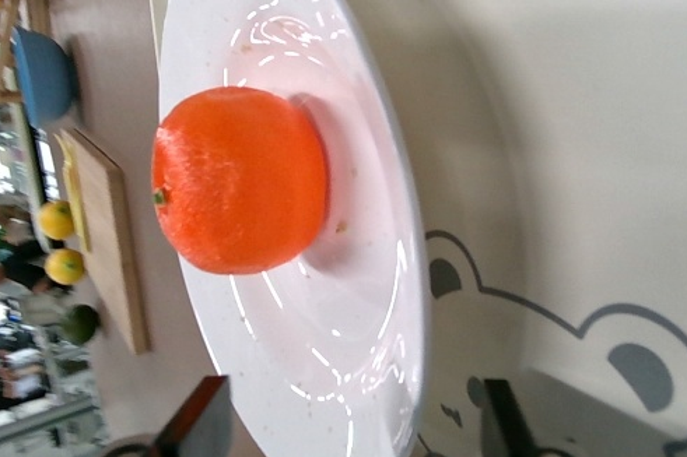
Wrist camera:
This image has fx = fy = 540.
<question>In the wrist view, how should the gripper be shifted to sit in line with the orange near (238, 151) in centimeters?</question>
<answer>left by 4.3, up by 7.4</answer>
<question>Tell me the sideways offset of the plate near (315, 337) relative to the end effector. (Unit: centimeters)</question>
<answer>left by 2.4</answer>
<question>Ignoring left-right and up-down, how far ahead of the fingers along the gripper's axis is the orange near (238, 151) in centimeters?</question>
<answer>3.2</answer>
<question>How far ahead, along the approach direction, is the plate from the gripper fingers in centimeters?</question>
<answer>7.9</answer>
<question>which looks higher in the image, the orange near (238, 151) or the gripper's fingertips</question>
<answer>the orange near (238, 151)</answer>
